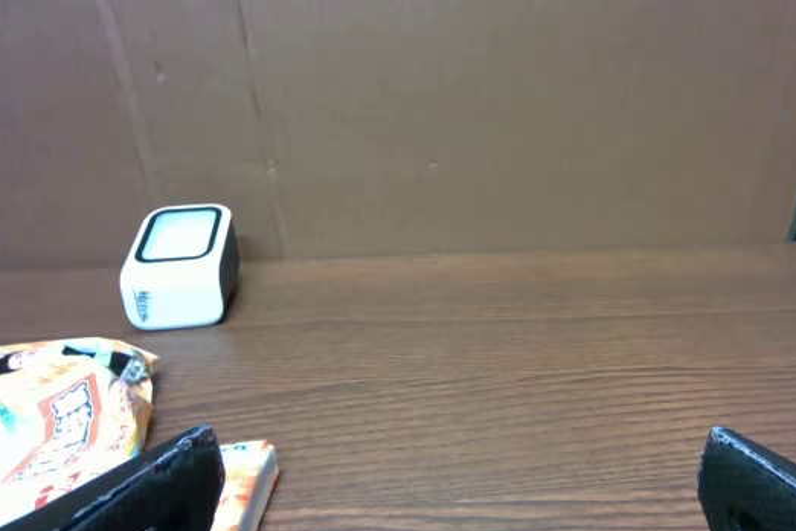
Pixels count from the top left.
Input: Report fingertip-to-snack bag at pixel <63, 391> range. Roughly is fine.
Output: About 36 cm.
